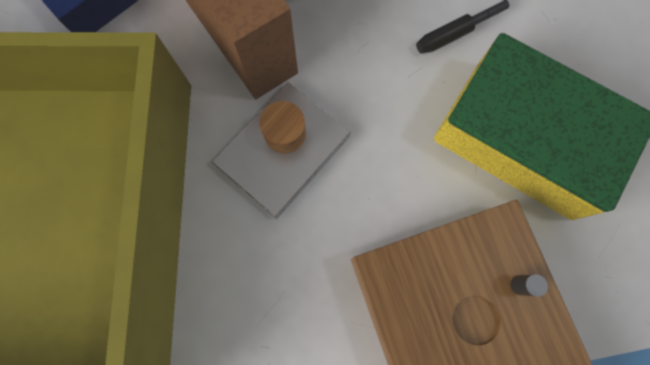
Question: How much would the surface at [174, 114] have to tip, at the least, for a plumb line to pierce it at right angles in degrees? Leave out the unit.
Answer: 90

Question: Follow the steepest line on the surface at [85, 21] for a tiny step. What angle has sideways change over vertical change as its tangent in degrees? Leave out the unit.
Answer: 0

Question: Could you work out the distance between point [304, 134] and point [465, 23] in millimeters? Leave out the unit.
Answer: 129

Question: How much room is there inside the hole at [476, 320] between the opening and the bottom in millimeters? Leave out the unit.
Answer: 4

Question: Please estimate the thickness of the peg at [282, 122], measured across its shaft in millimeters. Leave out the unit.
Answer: 26

